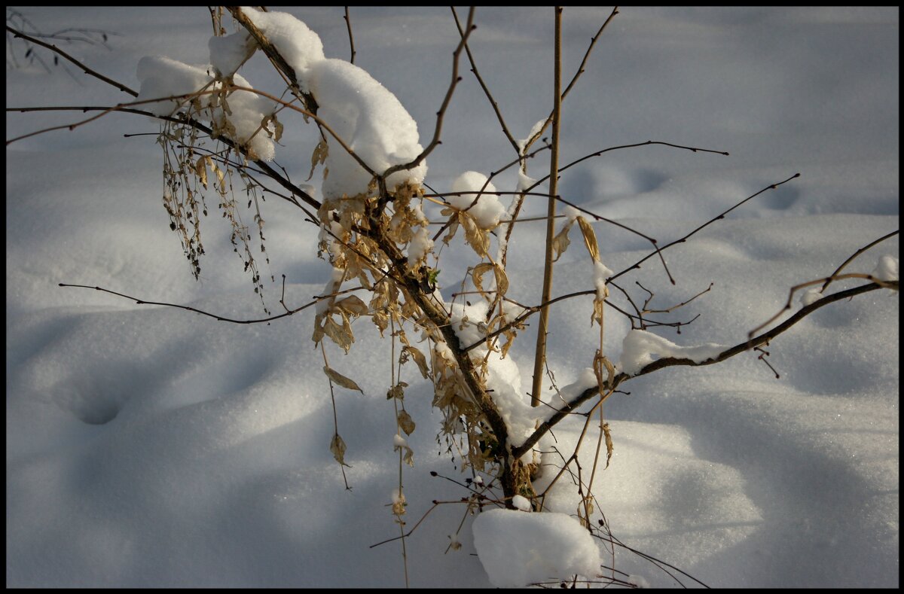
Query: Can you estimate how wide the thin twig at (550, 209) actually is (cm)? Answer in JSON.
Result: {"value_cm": 1.0}
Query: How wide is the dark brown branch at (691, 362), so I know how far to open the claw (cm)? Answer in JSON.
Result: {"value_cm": 1.1}
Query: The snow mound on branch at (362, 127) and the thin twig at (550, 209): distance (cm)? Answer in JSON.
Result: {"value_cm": 23.0}
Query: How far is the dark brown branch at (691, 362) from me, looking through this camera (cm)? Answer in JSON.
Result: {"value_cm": 99.4}
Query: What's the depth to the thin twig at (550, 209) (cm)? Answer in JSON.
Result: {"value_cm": 102.7}
